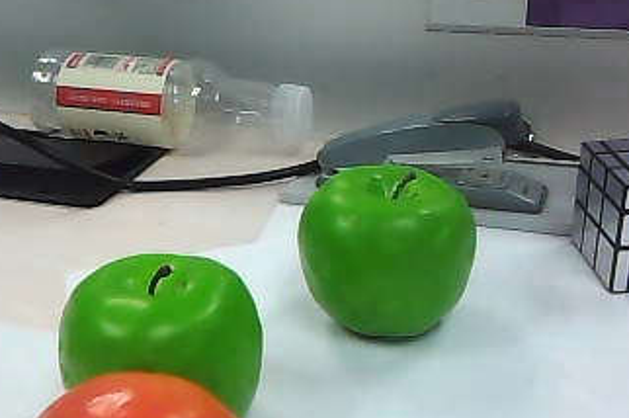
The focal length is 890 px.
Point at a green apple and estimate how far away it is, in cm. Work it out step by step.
Pixel: (387, 233)
Endpoints: (299, 250), (473, 250)
Size in the image = 473 - 299 = 174 px
Real size: about 7.6 cm
Depth = focal length * real size / size in the image = 890 * 7.6 / 174 = 38.9 cm
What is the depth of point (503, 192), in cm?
51.4
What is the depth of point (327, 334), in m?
0.42
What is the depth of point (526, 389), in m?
0.37
